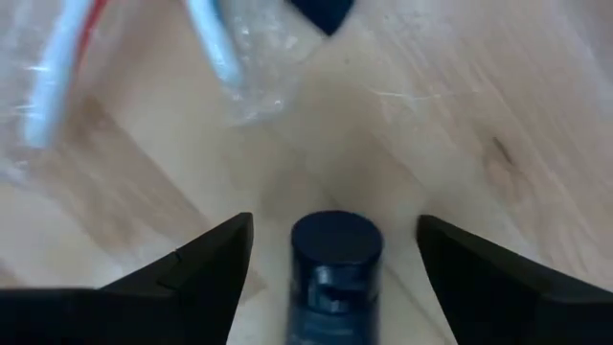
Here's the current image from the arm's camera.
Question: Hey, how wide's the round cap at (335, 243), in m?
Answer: ~0.026 m

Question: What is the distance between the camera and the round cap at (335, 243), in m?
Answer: ~0.095 m

